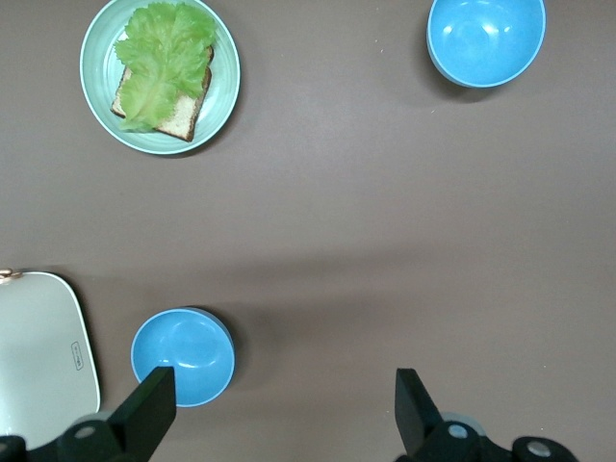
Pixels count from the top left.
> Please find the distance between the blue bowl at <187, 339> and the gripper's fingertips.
40.6 cm, roughly.
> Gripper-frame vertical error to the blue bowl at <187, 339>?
Go 11.6 cm down.
